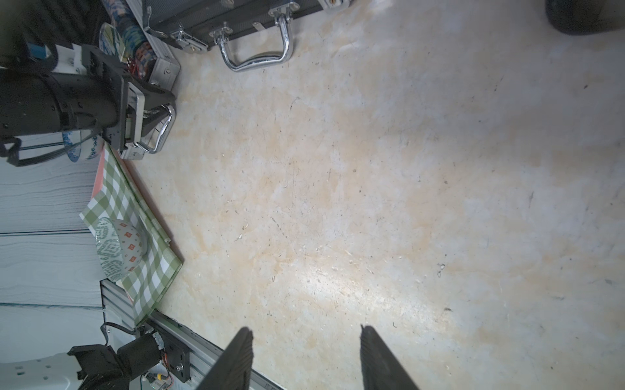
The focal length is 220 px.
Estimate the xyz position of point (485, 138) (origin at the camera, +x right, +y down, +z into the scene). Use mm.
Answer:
(136, -45, 169)

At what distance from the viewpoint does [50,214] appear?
542 millimetres

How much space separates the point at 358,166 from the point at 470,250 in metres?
0.117

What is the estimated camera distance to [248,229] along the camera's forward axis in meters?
0.311

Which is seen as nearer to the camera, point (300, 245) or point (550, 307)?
point (550, 307)

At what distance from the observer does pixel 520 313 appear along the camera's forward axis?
169mm

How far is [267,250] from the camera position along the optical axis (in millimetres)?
296

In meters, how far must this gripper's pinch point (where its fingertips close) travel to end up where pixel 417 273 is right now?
0.148

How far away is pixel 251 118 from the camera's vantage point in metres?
0.285

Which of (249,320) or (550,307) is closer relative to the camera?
(550,307)

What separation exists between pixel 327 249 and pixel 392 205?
85 millimetres

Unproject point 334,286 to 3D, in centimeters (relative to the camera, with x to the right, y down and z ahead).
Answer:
(2.9, 9.0, 25.0)

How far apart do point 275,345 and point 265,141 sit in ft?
0.859

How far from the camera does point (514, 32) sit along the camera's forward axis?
0.506 feet

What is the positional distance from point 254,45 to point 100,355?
52.7 centimetres

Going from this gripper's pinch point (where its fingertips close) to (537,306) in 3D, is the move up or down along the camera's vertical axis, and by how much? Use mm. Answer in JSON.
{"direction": "down", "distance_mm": 23}

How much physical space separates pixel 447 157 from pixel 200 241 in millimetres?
368

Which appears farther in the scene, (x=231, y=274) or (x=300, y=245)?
(x=231, y=274)

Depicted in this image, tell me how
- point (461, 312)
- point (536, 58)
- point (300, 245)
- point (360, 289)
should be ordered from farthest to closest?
point (300, 245) → point (360, 289) → point (461, 312) → point (536, 58)

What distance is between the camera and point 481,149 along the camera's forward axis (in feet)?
0.559

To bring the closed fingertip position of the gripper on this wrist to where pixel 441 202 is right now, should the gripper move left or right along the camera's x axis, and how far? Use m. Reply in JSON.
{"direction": "right", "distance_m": 0.113}

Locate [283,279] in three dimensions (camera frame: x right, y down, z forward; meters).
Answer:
(-0.033, 0.096, 0.288)

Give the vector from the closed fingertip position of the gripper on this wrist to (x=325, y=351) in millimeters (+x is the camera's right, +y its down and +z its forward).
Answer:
(19, 119, 171)

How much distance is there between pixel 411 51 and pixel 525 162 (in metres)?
0.120

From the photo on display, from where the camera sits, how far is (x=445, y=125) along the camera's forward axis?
0.181 m

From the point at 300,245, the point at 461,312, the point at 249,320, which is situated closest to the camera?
the point at 461,312

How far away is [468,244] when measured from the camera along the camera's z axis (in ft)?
0.595
